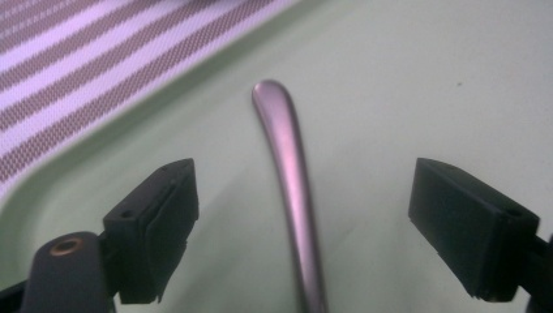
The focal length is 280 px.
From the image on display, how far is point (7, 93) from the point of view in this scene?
5.55 inches

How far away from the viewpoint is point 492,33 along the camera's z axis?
16.9 cm

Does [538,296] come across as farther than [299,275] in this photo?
No

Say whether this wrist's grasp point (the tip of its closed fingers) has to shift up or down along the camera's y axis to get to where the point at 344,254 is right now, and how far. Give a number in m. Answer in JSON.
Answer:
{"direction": "down", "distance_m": 0.034}

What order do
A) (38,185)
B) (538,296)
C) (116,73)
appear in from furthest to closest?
(116,73)
(38,185)
(538,296)

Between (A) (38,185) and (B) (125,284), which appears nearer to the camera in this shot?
(B) (125,284)

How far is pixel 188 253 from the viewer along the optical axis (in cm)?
11.7

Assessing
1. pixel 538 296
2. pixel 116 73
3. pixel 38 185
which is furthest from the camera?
pixel 116 73

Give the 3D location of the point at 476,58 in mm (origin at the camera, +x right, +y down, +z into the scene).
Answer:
(115, -57, 161)

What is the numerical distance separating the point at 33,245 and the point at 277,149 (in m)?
0.108

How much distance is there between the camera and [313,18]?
0.163 meters

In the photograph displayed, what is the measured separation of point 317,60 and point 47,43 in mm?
147

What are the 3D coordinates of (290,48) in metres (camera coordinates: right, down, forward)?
(0.007, -0.059, 0.155)

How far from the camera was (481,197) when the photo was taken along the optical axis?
6.9cm

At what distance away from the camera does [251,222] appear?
0.401 ft

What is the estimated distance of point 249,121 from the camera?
0.139 meters

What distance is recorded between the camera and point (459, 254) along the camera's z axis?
75 millimetres

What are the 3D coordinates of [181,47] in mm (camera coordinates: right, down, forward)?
(-52, -60, 156)

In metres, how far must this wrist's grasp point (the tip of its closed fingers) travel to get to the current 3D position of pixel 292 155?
0.022

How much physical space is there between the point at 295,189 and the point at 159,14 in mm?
129

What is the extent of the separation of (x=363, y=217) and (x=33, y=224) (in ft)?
0.456

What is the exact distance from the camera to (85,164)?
124 mm

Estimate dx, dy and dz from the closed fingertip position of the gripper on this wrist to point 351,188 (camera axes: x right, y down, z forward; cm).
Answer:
(2.5, 0.7, 1.7)

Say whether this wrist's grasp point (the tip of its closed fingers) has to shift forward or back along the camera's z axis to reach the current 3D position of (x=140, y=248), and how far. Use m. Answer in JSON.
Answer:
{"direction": "back", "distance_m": 0.050}

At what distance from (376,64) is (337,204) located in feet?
0.269

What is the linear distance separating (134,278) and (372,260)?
9.3cm
